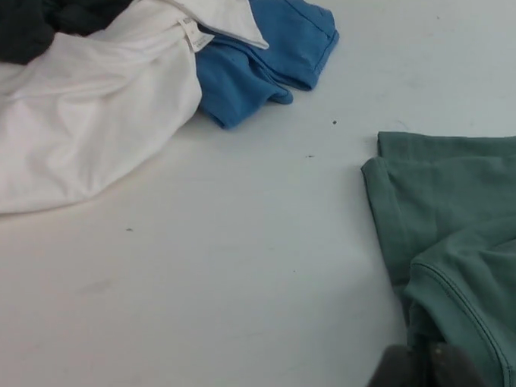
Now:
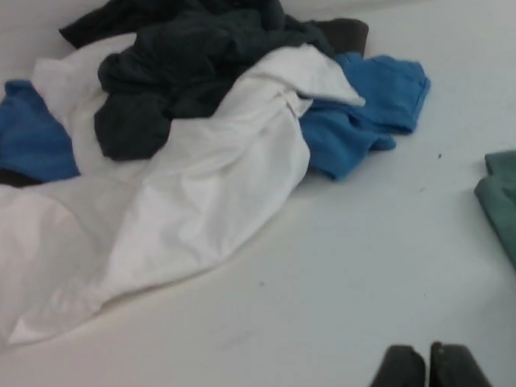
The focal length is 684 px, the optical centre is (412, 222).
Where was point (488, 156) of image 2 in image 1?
[381, 134]
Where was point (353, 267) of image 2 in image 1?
[228, 226]
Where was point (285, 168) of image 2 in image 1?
[173, 106]
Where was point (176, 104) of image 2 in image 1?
[63, 9]
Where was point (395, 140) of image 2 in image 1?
[293, 94]
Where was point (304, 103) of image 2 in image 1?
[204, 37]
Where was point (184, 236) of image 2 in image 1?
[52, 163]
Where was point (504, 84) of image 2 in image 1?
[410, 55]
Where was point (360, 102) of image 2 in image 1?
[264, 45]
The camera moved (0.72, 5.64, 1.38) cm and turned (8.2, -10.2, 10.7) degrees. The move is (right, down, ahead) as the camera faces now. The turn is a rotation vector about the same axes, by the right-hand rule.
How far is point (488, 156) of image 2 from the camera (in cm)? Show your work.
Same point in image 1: (381, 134)
Lens distortion: small
With the camera's turn undone = (381, 134) rotated by (-8.2, 10.2, -10.7) degrees = (496, 228)
Disparity in y = 228 - 156 = 72 px
Pixels from centre = 228 - 222 = 6 px
Depth = (focal length · move down - pixels from centre · move ahead) / disparity = (684 · 5.64 - 6 · 1.38) / 72 = (3857.76 - 8.28) / 72 = 3849.48 / 72 = 53.5 cm
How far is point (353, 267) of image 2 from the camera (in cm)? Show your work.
Same point in image 1: (228, 226)
Lens distortion: small
With the camera's turn undone = (228, 226) rotated by (-8.2, 10.2, -10.7) degrees = (365, 345)
Disparity in y = 345 - 267 = 78 px
Pixels from centre = 345 - 222 = 123 px
Depth = (focal length · move down - pixels from centre · move ahead) / disparity = (684 · 5.64 - 123 · 1.38) / 78 = (3857.76 - 169.74) / 78 = 3688.02 / 78 = 47.3 cm
